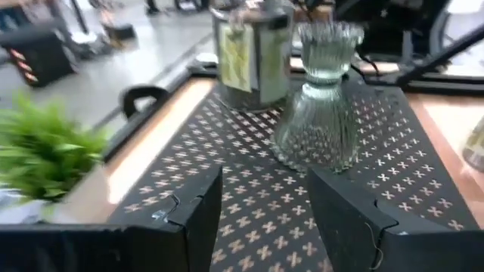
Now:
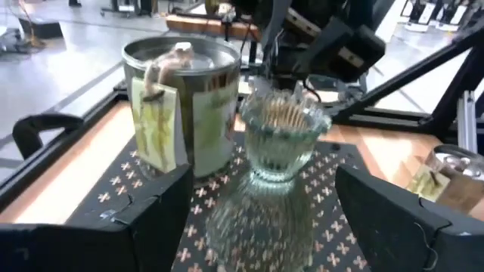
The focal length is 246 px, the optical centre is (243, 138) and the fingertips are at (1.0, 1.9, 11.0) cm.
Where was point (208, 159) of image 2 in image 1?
[270, 90]
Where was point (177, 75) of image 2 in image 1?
[250, 20]
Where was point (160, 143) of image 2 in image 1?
[239, 68]
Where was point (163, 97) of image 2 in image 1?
[242, 35]
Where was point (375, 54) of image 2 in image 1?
[437, 2]
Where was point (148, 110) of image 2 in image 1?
[232, 45]
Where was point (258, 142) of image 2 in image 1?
[308, 53]
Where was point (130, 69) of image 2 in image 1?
[218, 22]
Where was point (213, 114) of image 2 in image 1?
[275, 49]
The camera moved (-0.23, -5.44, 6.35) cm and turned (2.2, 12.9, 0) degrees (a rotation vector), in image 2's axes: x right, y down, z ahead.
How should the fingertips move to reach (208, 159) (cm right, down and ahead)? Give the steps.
Same point in image 1: (270, 90)
Lens distortion: small
Without the rotation = (270, 90) rotated by (-2.2, -12.9, 0) degrees = (214, 100)
Disparity in y = 100 - 159 = -59 px
Pixels from centre = 100 - 138 = -38 px
Depth = (focal length × move down - pixels from centre × move ahead) / disparity = (246 × (-5.44) - (-38) × 6.35) / (-59) = (-1338.24 - (-241.3)) / (-59) = -1096.94 / (-59) = 18.6 cm
Right of the camera = (x - centre x) × depth / focal length = (208 - 243) × 18.6 / 246 = -2.6 cm
Down from the camera = (y - centre y) × depth / focal length = (159 - 138) × 18.6 / 246 = 1.6 cm
Offset = (right, down, depth) - fingertips = (-2.6, 1.6, 18.6) - (1.0, 1.9, 11.0) = (-3.6, -0.3, 7.6) cm
Would the fingertips close on that exact spot? no
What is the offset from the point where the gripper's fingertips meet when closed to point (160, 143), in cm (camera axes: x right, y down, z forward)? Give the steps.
Same point in image 1: (239, 68)
Lens distortion: small
Without the rotation = (239, 68) rotated by (-2.2, -12.9, 0) degrees = (183, 76)
Disparity in y = 76 - 143 = -67 px
Pixels from centre = 76 - 138 = -62 px
Depth = (focal length × move down - pixels from centre × move ahead) / disparity = (246 × (-5.44) - (-62) × 6.35) / (-67) = (-1338.24 - (-393.7)) / (-67) = -944.54 / (-67) = 14.1 cm
Right of the camera = (x - centre x) × depth / focal length = (160 - 243) × 14.1 / 246 = -4.8 cm
Down from the camera = (y - centre y) × depth / focal length = (143 - 138) × 14.1 / 246 = 0.3 cm
Offset = (right, down, depth) - fingertips = (-4.8, 0.3, 14.1) - (1.0, 1.9, 11.0) = (-5.8, -1.6, 3.1) cm
Would the fingertips close on that exact spot? no
